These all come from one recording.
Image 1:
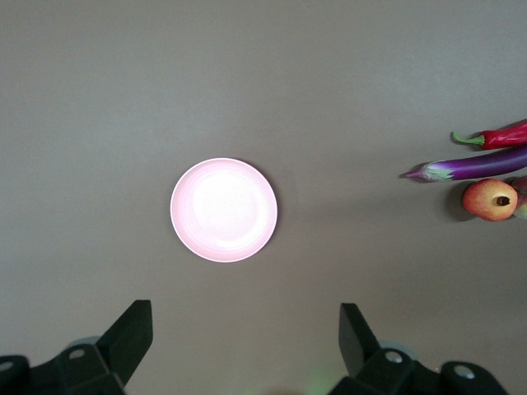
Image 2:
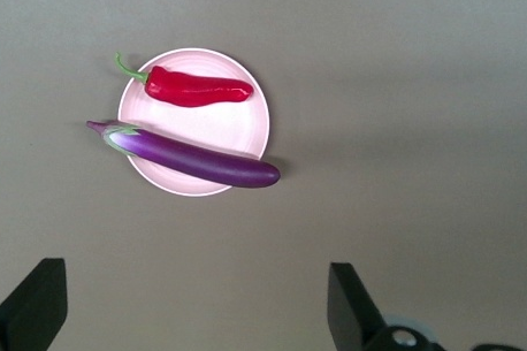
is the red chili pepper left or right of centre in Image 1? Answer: Right
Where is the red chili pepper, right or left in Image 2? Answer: Left
